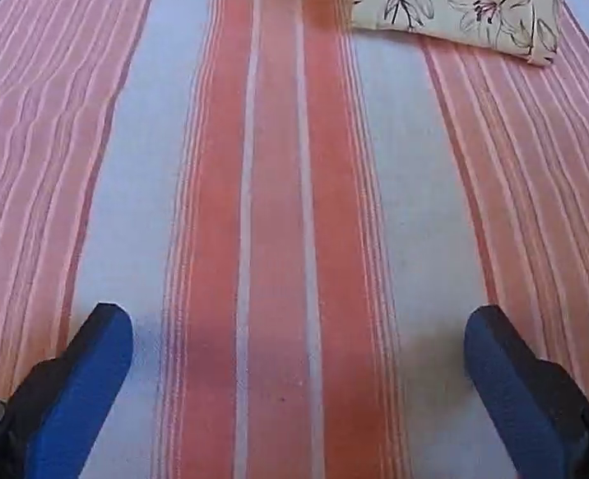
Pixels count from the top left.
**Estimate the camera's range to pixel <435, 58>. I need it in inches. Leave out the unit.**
6.7

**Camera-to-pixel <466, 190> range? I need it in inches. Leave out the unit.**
5.5

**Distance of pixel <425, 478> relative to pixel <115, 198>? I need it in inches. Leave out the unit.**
4.3

